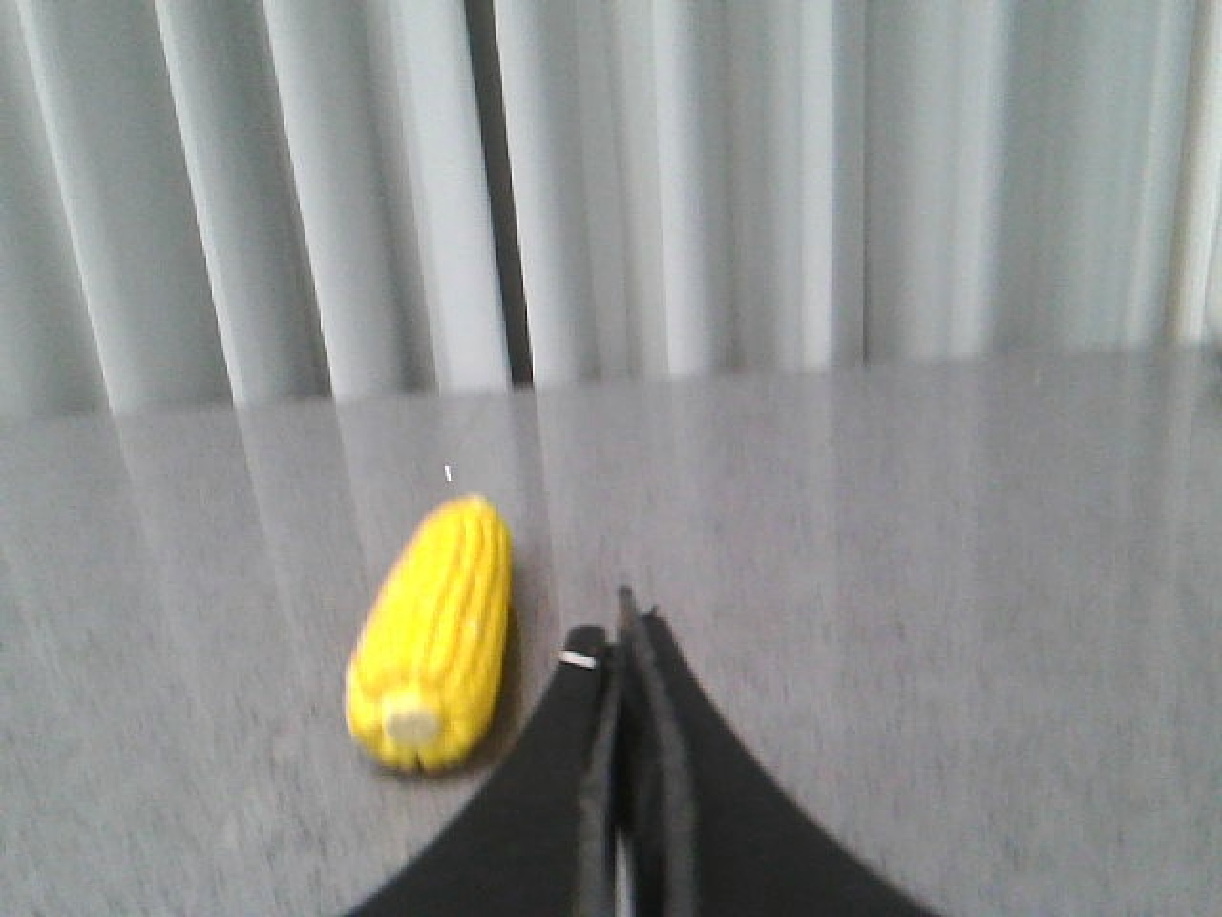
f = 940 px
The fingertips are 134 mm off the tabletop.
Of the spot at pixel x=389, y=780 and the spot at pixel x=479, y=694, the spot at pixel x=389, y=780 is lower.
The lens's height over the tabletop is 201 mm.
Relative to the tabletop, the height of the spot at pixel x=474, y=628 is 38 mm.
